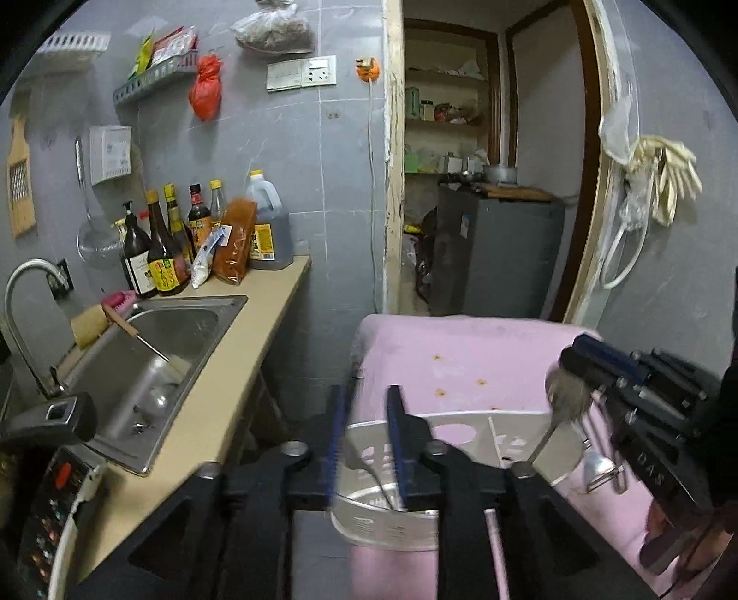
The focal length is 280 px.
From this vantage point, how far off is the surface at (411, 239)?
164.5 centimetres
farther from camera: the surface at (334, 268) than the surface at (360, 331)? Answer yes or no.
yes
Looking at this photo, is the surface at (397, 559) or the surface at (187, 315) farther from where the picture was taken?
the surface at (187, 315)
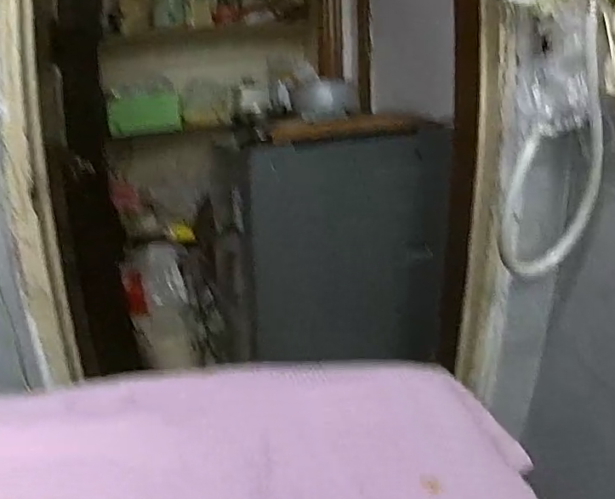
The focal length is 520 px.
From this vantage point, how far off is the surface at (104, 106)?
152.8 centimetres
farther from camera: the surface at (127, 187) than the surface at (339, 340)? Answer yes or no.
yes
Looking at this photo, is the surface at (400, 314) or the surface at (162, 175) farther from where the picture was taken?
the surface at (162, 175)
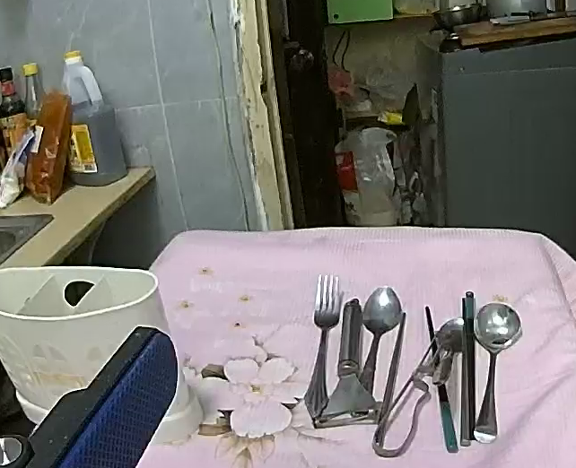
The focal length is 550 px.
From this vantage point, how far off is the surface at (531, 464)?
32.9 centimetres
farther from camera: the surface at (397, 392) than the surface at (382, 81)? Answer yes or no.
no
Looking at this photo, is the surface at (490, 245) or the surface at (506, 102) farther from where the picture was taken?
the surface at (506, 102)
